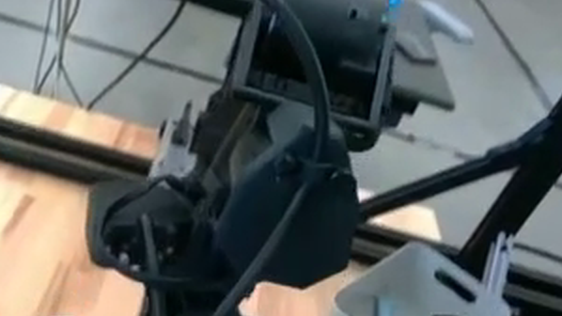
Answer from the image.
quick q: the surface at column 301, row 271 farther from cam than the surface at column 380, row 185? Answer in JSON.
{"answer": false}

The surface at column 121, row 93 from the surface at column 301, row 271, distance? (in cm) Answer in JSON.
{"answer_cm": 254.0}

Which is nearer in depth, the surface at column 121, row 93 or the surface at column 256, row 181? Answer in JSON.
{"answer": "surface at column 256, row 181"}

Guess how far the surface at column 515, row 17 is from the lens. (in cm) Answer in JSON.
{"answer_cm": 540.1}

